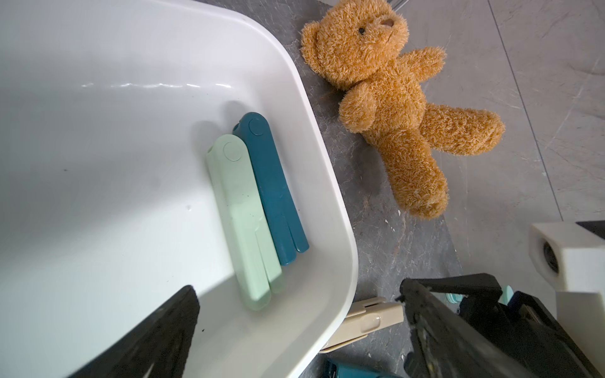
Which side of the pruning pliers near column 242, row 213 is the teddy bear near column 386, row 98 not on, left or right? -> Left
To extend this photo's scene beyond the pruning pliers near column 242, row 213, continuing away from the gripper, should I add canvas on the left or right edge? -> Left
